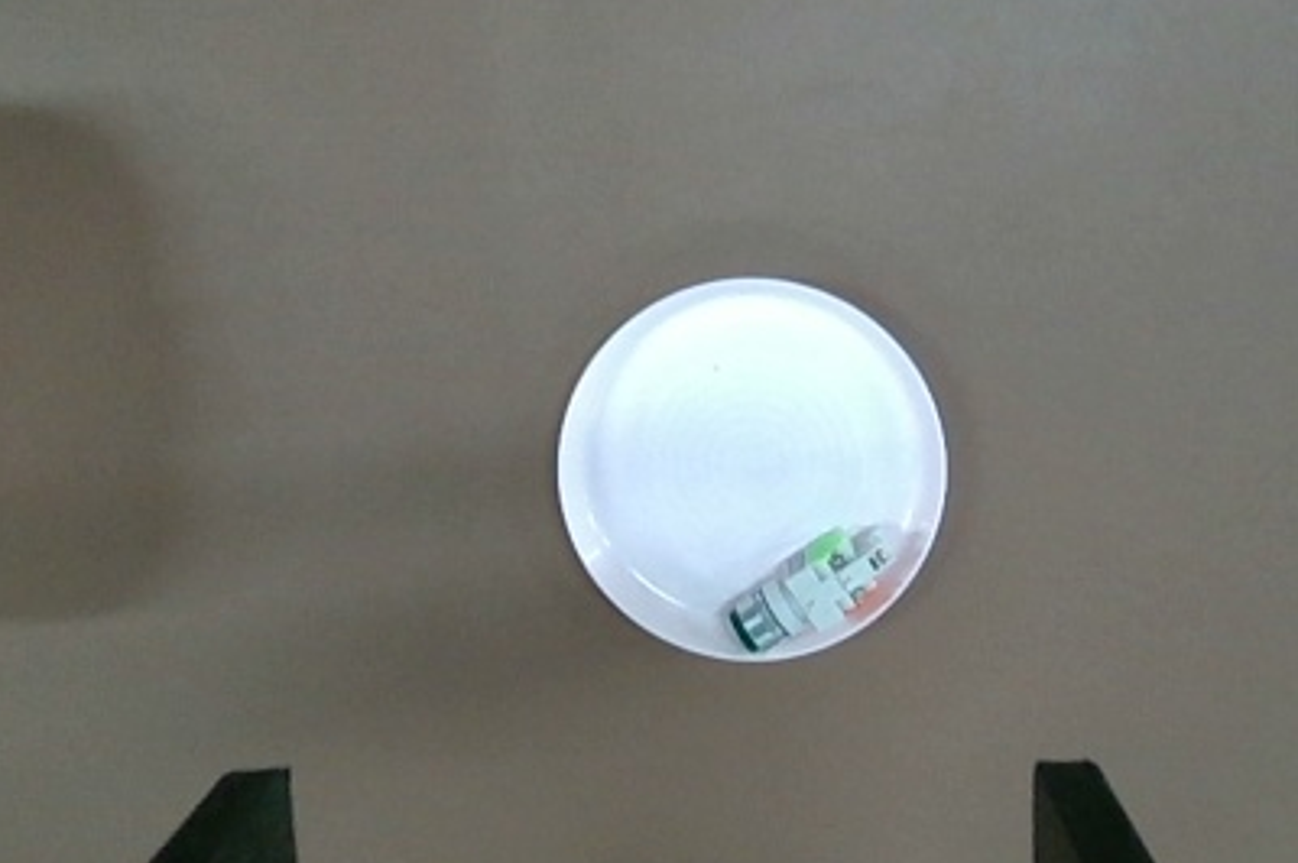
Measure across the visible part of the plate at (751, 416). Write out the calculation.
Actual size ≈ 18.6 cm
Opposite edges: (559, 470), (945, 470)
Size in pixels = 945 - 559 = 386 px
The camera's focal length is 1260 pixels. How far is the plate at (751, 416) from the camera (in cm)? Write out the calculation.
Depth = focal length × actual size / size in pixels = 1260 × 18.6 / 386 = 60.7 cm
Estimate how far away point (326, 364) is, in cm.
61.9
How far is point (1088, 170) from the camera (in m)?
0.599
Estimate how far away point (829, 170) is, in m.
0.603
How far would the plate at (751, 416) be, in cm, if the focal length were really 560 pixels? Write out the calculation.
Depth = focal length × actual size / size in pixels = 560 × 18.6 / 386 = 27.0 cm
